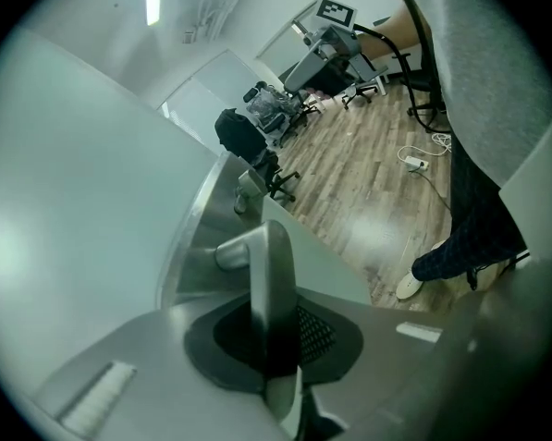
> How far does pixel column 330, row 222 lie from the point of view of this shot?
1.11 meters.
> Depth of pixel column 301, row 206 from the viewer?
1.42 meters.
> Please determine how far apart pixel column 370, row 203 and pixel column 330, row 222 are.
0.34 meters.
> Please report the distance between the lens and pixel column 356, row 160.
1.18 meters.
